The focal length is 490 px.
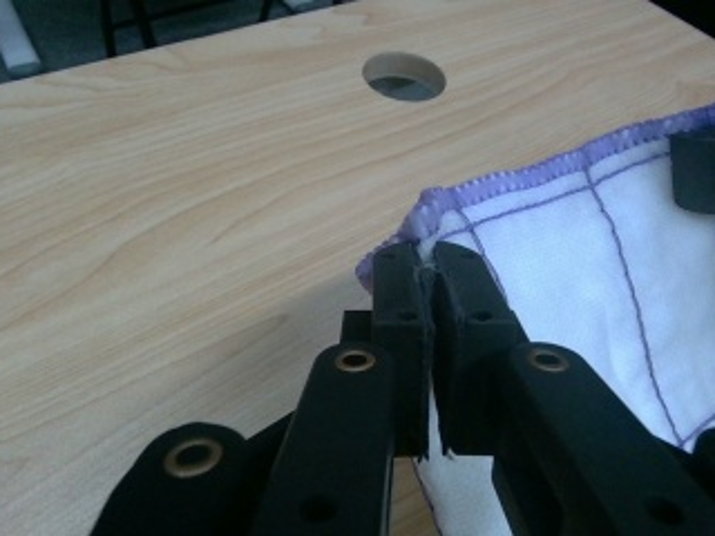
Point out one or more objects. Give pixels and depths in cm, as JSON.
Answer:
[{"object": "cloth", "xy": [617, 244], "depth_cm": 11.9}]

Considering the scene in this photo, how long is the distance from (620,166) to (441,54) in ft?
0.689

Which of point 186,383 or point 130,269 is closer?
point 186,383

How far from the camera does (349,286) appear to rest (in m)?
0.195

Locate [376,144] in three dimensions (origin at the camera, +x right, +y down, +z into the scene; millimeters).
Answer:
(10, -63, 246)

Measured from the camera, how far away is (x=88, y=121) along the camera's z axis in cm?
23.6

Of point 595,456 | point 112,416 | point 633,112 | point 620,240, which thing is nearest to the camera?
point 595,456

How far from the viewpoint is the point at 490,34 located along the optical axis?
320 millimetres

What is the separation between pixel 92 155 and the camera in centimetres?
22.4

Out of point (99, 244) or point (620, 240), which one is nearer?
point (620, 240)

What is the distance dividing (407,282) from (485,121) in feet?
0.675

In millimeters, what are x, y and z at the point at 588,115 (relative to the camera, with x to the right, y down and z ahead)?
(136, -90, 277)

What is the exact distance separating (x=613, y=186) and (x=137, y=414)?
0.158 m

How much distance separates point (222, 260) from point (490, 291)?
139 mm

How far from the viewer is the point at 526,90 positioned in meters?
0.286

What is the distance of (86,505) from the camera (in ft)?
0.471

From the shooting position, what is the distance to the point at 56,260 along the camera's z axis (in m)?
0.190

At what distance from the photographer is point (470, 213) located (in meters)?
0.105
